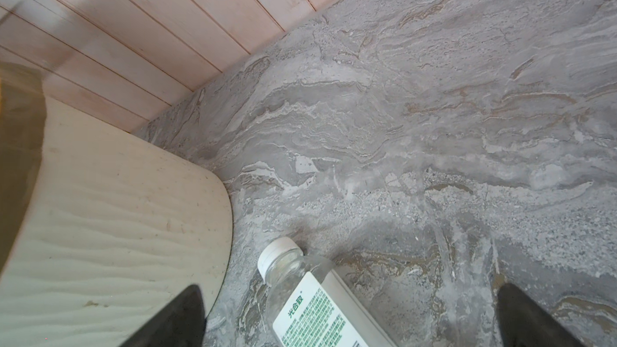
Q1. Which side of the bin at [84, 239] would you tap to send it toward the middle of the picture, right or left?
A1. left

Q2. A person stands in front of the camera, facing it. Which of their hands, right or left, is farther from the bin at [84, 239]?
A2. left

